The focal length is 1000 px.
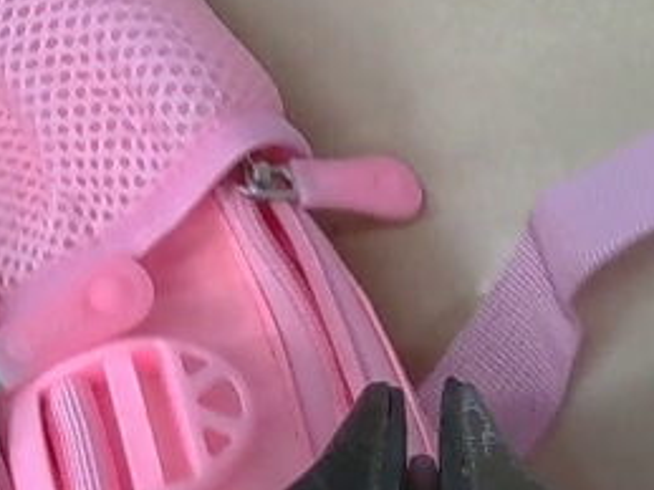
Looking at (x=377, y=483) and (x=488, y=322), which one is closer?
(x=377, y=483)

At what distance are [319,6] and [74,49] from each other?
7.0cm

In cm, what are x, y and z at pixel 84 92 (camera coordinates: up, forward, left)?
(2.5, 16.9, 3.9)

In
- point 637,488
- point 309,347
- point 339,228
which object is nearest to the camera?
point 309,347

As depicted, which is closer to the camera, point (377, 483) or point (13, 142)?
point (377, 483)

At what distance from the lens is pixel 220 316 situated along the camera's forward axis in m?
0.16

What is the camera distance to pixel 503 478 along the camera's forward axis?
10.0 centimetres

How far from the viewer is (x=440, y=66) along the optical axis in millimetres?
207

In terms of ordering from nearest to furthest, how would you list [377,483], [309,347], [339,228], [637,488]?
[377,483], [309,347], [637,488], [339,228]

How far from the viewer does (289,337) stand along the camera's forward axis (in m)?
0.16

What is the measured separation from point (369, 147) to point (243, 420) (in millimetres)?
83

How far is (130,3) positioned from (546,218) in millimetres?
83

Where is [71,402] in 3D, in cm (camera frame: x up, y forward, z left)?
(-2.4, 15.2, 3.8)

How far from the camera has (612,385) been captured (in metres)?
0.18

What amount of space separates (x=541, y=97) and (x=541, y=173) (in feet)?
0.05

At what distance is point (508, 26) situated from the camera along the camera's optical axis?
200 millimetres

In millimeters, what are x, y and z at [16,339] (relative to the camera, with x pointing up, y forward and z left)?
(-15, 157, 47)

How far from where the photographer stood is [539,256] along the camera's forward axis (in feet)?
0.60

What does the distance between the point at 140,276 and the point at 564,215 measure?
3.03 inches

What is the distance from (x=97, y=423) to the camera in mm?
152

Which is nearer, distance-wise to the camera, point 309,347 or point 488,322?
point 309,347

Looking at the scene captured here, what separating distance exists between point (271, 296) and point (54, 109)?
0.156 ft

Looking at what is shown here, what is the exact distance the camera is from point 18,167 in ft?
0.57
